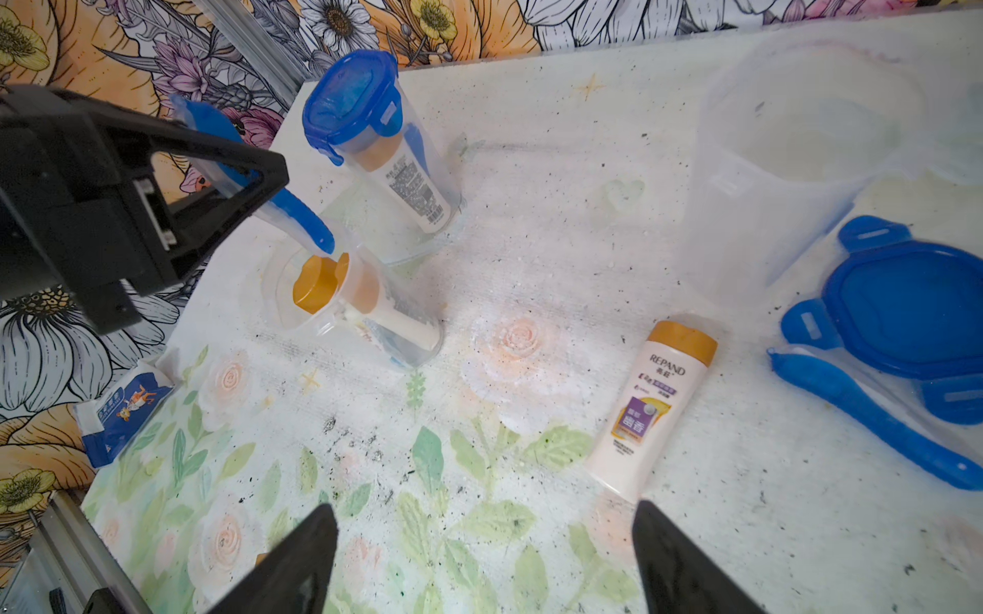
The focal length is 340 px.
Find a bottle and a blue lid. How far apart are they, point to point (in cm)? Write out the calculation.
Bottle: at (670, 365), depth ≈ 23.8 cm
Blue lid: at (353, 101), depth ≈ 26.3 cm
Difference across the image ≈ 29.4 cm
Depth difference = 26.3 - 23.8 = 2.5 cm
Total distance = sqrt(difference across the image^2 + depth difference^2) = sqrt(29.4^2 + 2.5^2) = 29.5 cm
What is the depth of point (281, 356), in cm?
41.7
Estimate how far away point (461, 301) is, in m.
0.35
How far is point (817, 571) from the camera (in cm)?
19.9
